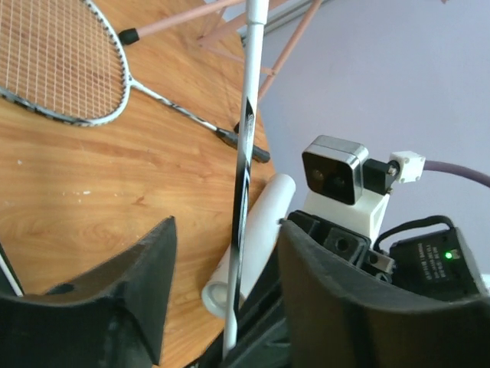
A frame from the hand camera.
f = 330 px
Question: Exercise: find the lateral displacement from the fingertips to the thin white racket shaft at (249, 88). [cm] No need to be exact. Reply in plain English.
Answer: Just about 1 centimetre right.

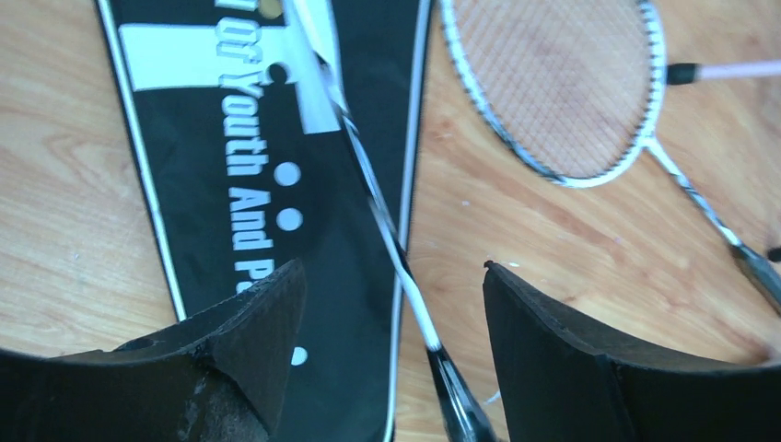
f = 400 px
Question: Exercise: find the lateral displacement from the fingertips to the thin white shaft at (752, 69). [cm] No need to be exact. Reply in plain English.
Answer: Just about 30 centimetres right.

